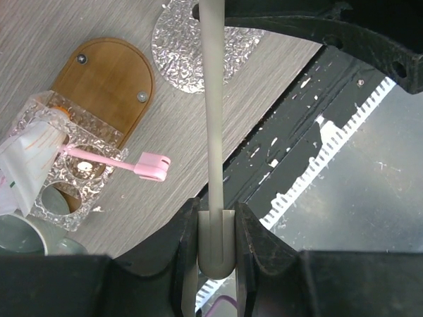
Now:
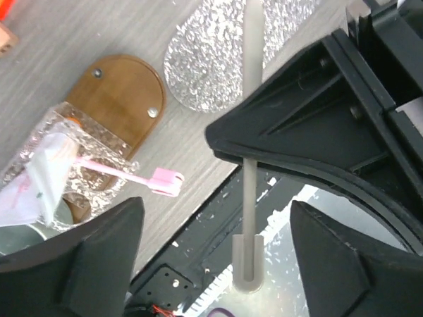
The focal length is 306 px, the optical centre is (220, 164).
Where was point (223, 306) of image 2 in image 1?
[227, 293]
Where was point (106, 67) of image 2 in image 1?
[90, 52]
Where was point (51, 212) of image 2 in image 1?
[29, 202]
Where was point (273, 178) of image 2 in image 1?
[274, 159]
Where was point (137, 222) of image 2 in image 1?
moved
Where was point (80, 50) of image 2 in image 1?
[64, 36]
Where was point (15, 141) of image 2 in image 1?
[6, 134]
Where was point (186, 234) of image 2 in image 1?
hidden
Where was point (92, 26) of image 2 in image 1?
[74, 10]
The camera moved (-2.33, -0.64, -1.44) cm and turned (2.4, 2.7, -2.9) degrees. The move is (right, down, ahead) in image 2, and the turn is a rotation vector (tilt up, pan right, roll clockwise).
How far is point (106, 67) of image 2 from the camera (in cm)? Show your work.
Match in image 1: (90, 52)
Lens distortion: small
Without the rotation = (90, 52) rotated by (-2.4, -2.7, 2.9) degrees = (80, 57)
Shift in x = 80 - 106 = -26 px
Pixels from centre = 80 - 220 = -140 px
Depth = (focal length · move right - pixels from centre · move ahead) / shift = (306 · (-2.33) - (-140) · (-1.44)) / (-26) = (-712.98 - 201.6) / (-26) = -914.58 / (-26) = 35.2 cm
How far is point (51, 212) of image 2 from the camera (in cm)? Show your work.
Match in image 1: (29, 202)
Lens distortion: small
Without the rotation = (29, 202) rotated by (-2.4, -2.7, 2.9) degrees = (5, 206)
Shift in x = 5 - 51 = -46 px
Pixels from centre = 5 - 220 = -215 px
Depth = (focal length · move right - pixels from centre · move ahead) / shift = (306 · (-2.33) - (-215) · (-1.44)) / (-46) = (-712.98 - 309.6) / (-46) = -1022.58 / (-46) = 22.2 cm
